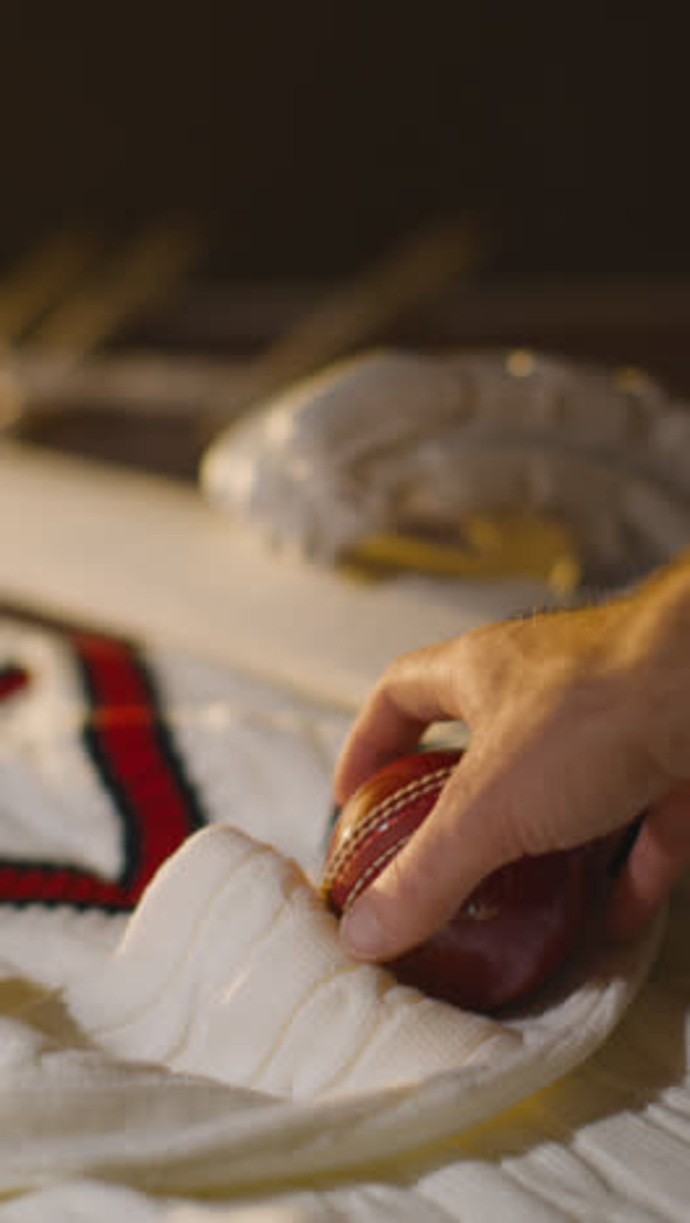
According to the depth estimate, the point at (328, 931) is 51.0 cm from the camera.
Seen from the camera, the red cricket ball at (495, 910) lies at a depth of 51.0 cm.
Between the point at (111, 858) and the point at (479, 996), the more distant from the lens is the point at (111, 858).
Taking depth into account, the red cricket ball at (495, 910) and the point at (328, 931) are 4.4 cm apart.
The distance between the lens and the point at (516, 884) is 51.1 cm.
